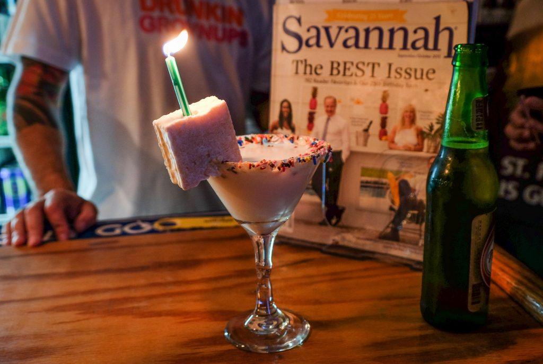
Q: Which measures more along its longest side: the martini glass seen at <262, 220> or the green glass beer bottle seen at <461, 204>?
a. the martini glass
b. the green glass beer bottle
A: b
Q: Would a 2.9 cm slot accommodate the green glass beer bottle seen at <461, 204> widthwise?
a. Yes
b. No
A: b
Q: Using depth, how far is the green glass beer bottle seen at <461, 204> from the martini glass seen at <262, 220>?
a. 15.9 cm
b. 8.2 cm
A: a
